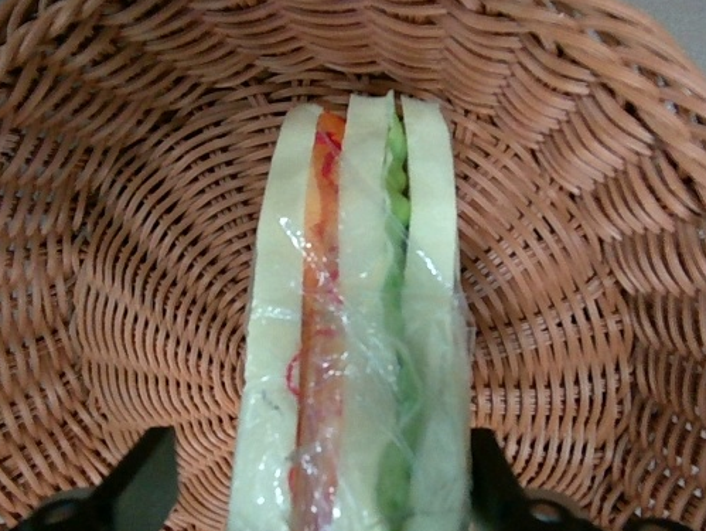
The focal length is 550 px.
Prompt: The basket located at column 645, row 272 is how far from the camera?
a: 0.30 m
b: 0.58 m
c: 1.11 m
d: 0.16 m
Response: d

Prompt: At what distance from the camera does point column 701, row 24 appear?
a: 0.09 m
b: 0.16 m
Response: b

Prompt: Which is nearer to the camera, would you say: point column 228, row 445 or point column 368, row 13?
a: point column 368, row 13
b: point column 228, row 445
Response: a

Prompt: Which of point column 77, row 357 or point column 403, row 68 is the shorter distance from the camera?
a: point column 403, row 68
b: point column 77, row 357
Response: a

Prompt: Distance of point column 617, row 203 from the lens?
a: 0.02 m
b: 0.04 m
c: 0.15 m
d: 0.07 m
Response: c

